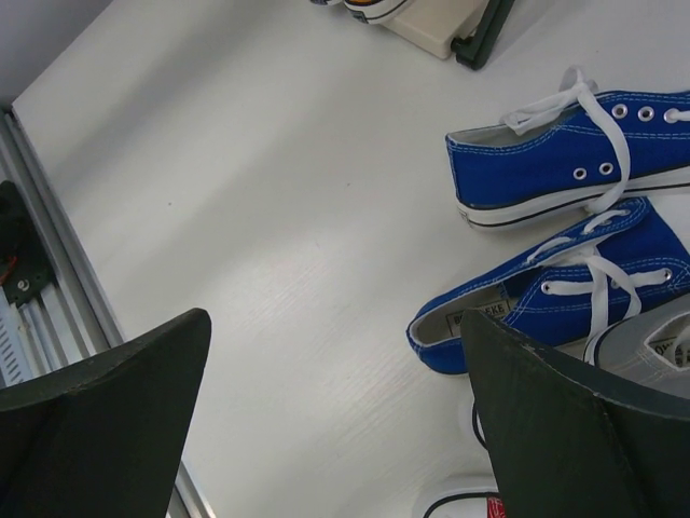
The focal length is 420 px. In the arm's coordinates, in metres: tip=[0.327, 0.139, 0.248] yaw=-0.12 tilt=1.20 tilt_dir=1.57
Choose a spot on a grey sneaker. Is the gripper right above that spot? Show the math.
Grey sneaker: at (645, 350)
Where the gripper would land: (417, 365)
Offset right in the picture ≈ 0.138 m
Offset up in the picture ≈ -0.001 m
Picture right, in the arm's axes = (cos(yaw), sin(yaw)) = (cos(-0.12), sin(-0.12)) = (0.993, -0.120)
Picture up, in the arm's axes = (-sin(yaw), cos(yaw)) = (0.120, 0.993)
Move = offset right × picture right + offset up × picture up = 0.138 × (0.993, -0.120) + (-0.001) × (0.120, 0.993) = (0.137, -0.018) m
New position = tip + move = (0.327, 0.139) + (0.137, -0.018) = (0.464, 0.121) m
Distance to move = √(0.137² + (-0.018)²) = 0.138 m
Lined up (within 0.02 m)? 0.138 ≥ 0.02, so no
